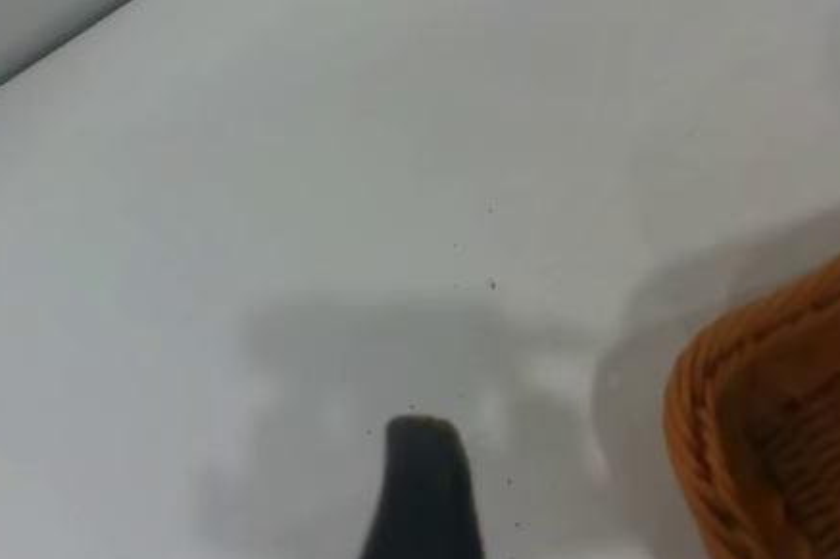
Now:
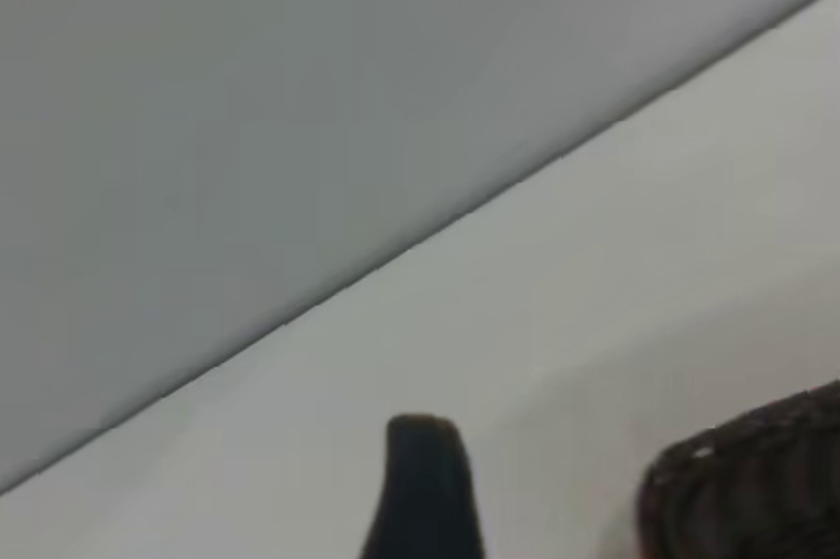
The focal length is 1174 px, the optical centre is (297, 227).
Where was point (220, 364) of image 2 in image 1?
[34, 53]
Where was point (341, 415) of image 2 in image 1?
[214, 131]
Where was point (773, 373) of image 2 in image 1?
[838, 62]
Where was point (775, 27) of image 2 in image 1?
out of view
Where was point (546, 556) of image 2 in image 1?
[504, 326]
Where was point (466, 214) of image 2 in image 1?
out of view
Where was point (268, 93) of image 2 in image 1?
out of view
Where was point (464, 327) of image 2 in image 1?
out of view
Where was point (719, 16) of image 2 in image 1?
out of view
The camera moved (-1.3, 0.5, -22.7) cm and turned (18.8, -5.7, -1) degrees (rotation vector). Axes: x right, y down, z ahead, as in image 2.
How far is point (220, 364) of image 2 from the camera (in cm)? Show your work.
In image 1: (34, 53)
Lens distortion: small
With the camera's turn undone = (34, 53) rotated by (-18.8, 5.7, 1) degrees = (154, 438)
Shift in y = 438 - 364 = 74 px
Pixels from centre = 438 - 227 = 211 px
Depth = (focal length × move down - pixels from centre × move ahead) / shift = (1174 × 0.5 - 211 × (-22.7)) / 74 = (587 - (-4789.7)) / 74 = 5376.7 / 74 = 72.7 cm
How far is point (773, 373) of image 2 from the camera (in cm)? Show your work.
In image 1: (838, 62)
Lens distortion: small
With the camera's turn undone = (838, 62) rotated by (-18.8, 5.7, 1) degrees = (993, 464)
Shift in x = 993 - 773 = 220 px
Pixels from centre = 993 - 297 = 696 px
Depth = (focal length × move right - pixels from centre × move ahead) / shift = (1174 × (-1.3) - 696 × (-22.7)) / 220 = (-1526.2 - (-15799.2)) / 220 = 14273 / 220 = 64.9 cm
